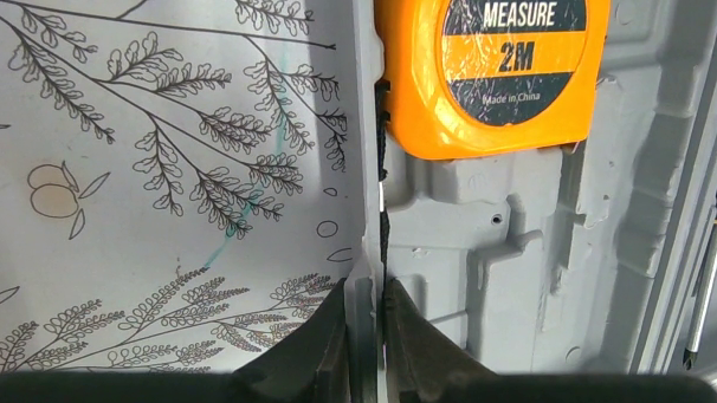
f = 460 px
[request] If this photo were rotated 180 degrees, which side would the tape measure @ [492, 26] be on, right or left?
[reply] left
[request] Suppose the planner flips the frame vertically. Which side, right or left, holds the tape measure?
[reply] right
